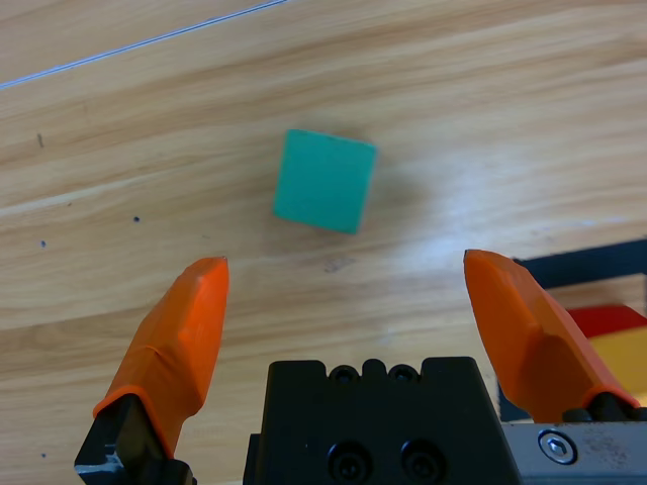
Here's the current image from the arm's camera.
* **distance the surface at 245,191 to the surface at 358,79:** 3.3 in
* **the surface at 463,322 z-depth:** 9.0 in
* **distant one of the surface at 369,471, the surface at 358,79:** the surface at 358,79
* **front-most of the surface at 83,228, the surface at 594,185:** the surface at 594,185
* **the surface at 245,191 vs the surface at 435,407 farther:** the surface at 245,191
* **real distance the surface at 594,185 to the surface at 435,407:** 7.3 in
